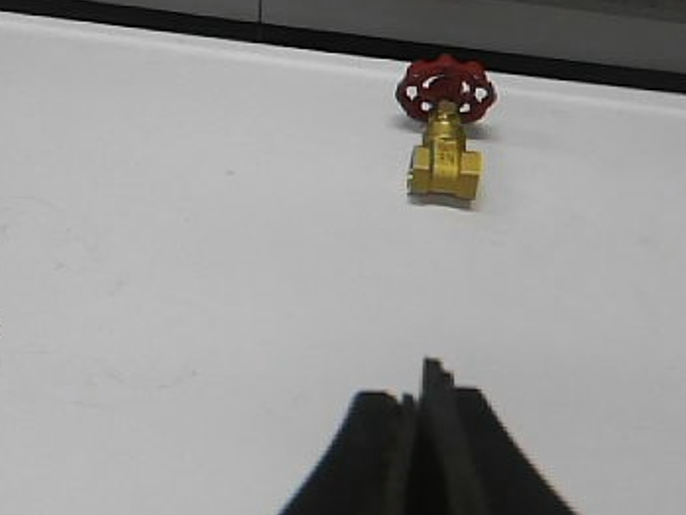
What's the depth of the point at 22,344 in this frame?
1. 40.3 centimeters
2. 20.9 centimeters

1

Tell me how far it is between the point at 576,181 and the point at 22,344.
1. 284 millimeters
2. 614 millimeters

1

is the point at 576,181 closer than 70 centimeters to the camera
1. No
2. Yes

2

